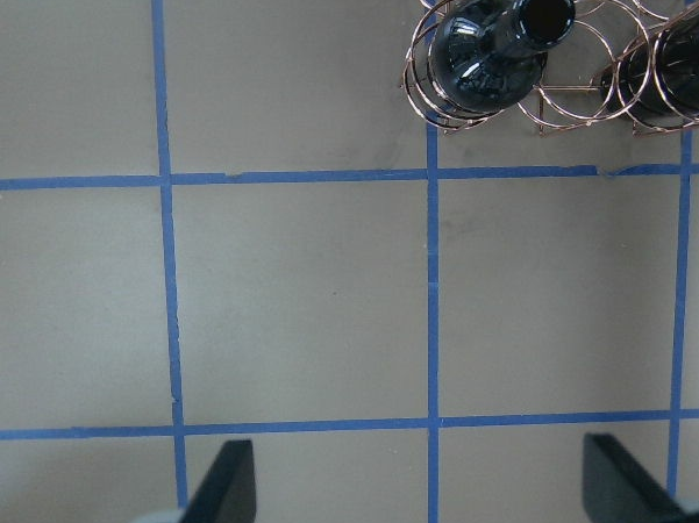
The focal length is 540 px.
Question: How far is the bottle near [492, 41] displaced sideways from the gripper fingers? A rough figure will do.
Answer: right 2 in

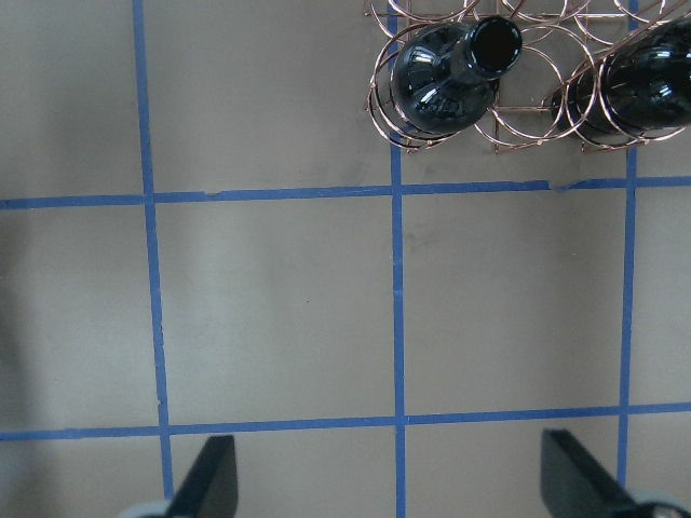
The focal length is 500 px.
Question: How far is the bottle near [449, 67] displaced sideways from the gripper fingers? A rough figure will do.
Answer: right 2 in

